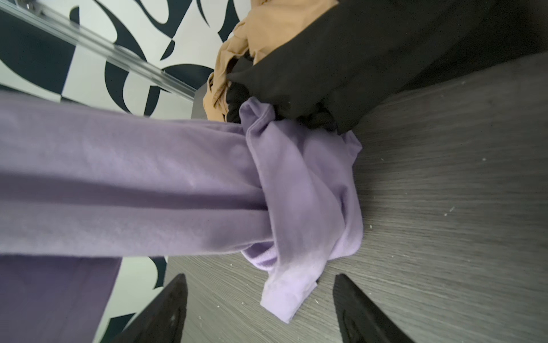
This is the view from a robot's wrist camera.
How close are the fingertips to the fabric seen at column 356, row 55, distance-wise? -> The straight-line distance between the gripper tips and the fabric seen at column 356, row 55 is 15.1 cm.
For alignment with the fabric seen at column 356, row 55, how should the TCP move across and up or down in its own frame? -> The in-plane displacement from the gripper axis to the fabric seen at column 356, row 55 amounts to 6.8 cm to the right and 9.6 cm up.
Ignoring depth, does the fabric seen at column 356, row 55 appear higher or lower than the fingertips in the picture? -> The fabric seen at column 356, row 55 is higher in the picture.
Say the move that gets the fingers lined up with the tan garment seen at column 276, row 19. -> The horizontal and vertical correction to target the tan garment is 1.7 cm to the right and 13.2 cm up.
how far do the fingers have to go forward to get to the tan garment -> The approach-axis offset between the TCP and the tan garment is 18.8 cm.
